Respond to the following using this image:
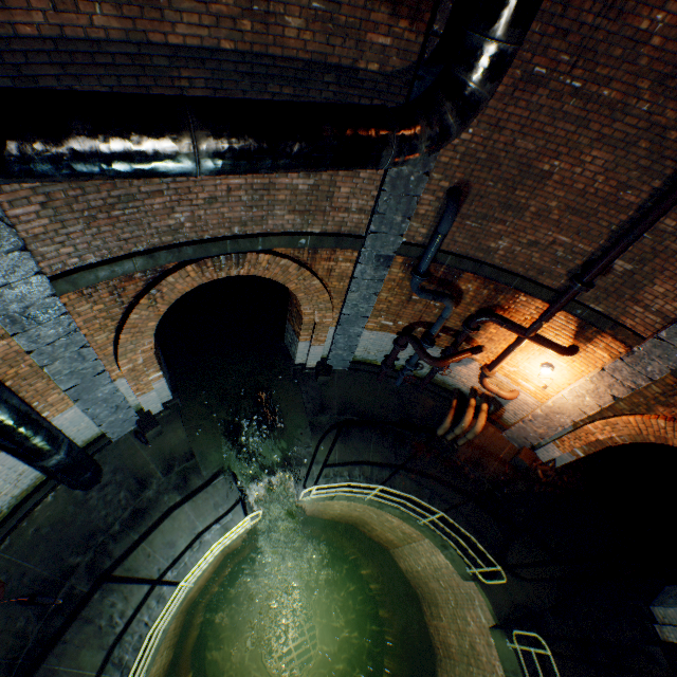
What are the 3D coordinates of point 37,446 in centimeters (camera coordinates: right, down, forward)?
(-465, 167, 523)

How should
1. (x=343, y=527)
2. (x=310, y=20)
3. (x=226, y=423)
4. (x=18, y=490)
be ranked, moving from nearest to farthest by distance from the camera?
(x=310, y=20) < (x=18, y=490) < (x=226, y=423) < (x=343, y=527)

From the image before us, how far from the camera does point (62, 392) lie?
583cm

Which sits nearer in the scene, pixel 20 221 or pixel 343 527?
pixel 20 221

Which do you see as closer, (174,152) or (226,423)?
(174,152)

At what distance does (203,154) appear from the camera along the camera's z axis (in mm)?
2879

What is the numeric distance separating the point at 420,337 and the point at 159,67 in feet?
22.2

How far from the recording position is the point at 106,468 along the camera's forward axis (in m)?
7.34

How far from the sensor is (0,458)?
553 centimetres

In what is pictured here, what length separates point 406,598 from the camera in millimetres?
12516

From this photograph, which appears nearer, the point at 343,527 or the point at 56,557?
the point at 56,557

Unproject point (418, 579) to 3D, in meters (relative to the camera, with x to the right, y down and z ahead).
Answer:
(2.62, 7.90, 11.12)

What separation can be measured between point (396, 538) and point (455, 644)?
9.80 feet

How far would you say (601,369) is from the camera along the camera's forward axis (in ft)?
22.4

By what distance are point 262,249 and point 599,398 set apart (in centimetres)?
749

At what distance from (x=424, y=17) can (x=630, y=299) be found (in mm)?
5543

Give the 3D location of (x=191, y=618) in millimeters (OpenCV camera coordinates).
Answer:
(-4906, 9370, 11336)

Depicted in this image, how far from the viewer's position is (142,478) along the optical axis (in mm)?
7496

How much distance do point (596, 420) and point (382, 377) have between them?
5.02 metres

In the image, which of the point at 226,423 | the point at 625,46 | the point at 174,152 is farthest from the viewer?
the point at 226,423

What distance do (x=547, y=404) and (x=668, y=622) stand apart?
5.20m

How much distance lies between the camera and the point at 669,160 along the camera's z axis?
4.62m

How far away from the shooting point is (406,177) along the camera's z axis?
5.25 m
